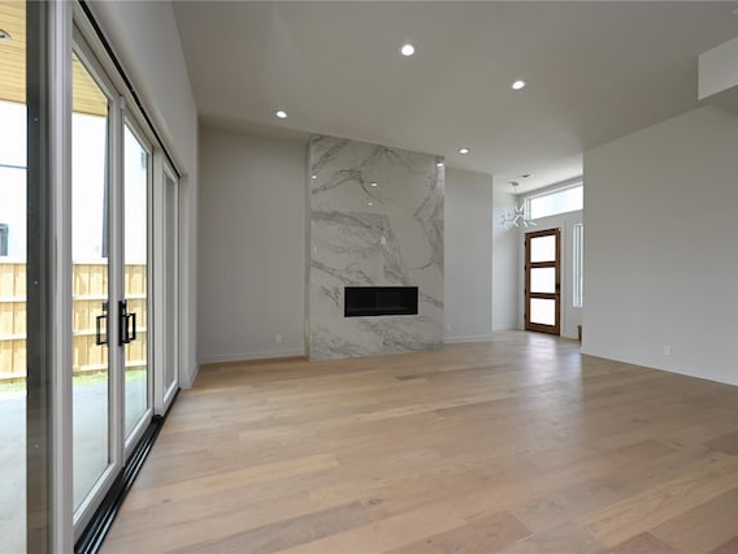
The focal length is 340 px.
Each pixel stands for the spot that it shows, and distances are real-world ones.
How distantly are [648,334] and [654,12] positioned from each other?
12.5ft

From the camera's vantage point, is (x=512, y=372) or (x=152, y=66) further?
(x=512, y=372)

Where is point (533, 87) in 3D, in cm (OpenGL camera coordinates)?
(176, 201, -360)

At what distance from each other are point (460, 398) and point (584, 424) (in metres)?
1.05

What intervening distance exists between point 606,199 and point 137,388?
6.15m

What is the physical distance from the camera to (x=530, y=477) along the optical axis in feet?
6.50

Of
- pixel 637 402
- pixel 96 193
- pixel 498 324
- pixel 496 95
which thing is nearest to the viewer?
pixel 96 193

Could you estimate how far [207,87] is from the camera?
12.3 feet

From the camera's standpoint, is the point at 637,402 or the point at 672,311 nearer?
the point at 637,402

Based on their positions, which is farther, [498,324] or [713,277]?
[498,324]

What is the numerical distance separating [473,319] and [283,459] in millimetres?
5117

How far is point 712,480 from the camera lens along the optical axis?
1927mm

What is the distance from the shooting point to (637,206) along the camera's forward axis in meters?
4.64

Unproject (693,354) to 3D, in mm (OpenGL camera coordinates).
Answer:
(3977, -950, -4059)

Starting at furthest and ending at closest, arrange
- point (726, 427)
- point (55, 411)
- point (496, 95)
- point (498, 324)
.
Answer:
point (498, 324), point (496, 95), point (726, 427), point (55, 411)

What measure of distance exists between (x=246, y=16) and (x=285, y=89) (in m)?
1.04

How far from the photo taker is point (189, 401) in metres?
3.32

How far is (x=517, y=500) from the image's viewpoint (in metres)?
1.78

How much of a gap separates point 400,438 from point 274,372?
7.55 ft

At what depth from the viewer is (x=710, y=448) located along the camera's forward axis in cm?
230

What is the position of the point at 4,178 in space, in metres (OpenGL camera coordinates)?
(-1.12, 0.30, -1.11)

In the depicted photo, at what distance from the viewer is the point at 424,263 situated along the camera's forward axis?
5.77 metres

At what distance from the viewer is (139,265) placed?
2650 millimetres
